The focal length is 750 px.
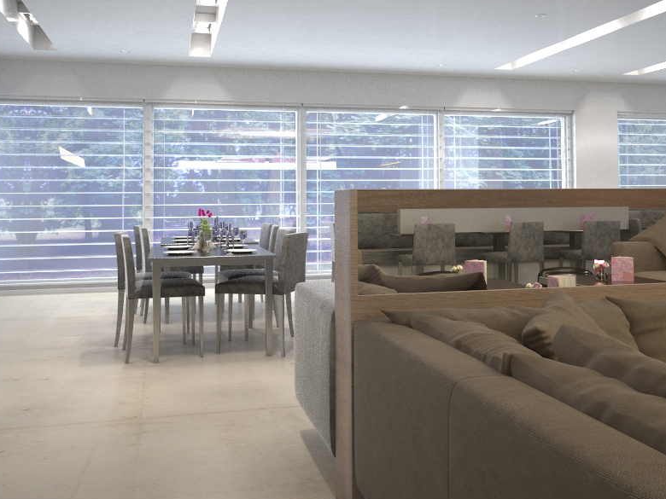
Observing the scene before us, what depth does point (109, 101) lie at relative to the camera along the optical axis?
832 centimetres

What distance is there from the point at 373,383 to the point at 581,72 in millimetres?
7733

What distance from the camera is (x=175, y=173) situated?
340 inches

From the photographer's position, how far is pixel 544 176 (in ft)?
31.6

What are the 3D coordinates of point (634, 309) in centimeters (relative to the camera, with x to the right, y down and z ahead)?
(91, 18, 228)

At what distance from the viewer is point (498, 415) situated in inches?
51.2

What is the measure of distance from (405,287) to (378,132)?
6.95 meters

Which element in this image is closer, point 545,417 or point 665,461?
point 665,461

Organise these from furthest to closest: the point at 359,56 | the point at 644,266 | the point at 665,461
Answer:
the point at 359,56
the point at 644,266
the point at 665,461

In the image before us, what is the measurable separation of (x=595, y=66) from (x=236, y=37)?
13.7ft

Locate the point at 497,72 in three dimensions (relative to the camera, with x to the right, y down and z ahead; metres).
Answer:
(1.98, -2.12, 8.86)

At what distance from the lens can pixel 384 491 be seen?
6.44 ft

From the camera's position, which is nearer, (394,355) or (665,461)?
(665,461)

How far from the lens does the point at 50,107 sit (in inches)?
327

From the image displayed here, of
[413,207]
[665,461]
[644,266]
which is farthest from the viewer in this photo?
[644,266]

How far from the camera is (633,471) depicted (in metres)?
0.99

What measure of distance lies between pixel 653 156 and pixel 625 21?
4.03m

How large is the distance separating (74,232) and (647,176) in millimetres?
7264

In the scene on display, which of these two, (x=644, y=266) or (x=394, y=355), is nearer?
(x=394, y=355)

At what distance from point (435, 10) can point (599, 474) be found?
538 centimetres

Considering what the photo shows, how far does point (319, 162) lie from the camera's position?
899 centimetres

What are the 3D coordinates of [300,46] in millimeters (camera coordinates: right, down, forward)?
(-321, -2004, 7326)

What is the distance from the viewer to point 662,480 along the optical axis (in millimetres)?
949
